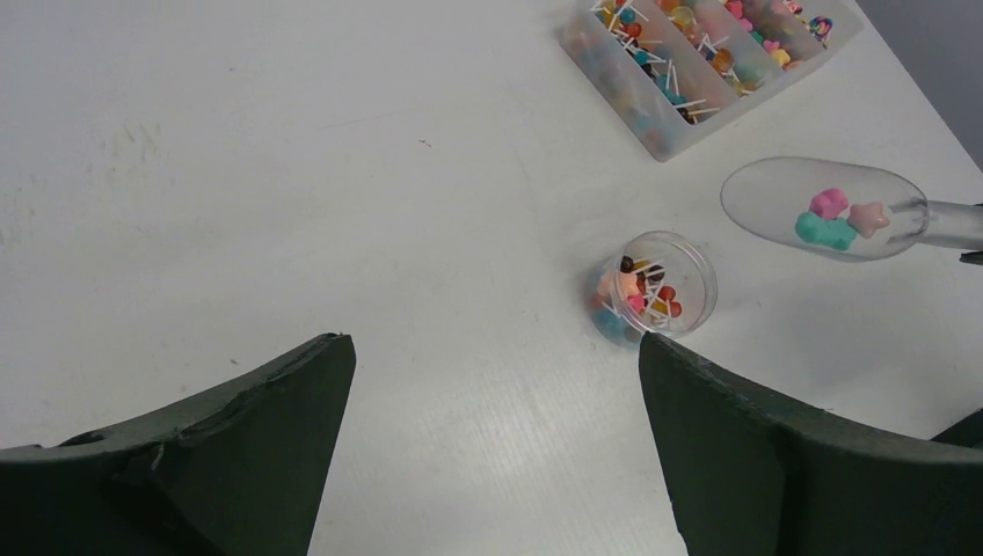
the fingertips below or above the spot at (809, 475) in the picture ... Above.
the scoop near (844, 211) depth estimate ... 311 mm.
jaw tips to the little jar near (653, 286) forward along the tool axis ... 180 mm.
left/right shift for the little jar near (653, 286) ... Right by 126 mm.
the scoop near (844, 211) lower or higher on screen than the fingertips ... Higher.
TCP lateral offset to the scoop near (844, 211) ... Right by 216 mm.
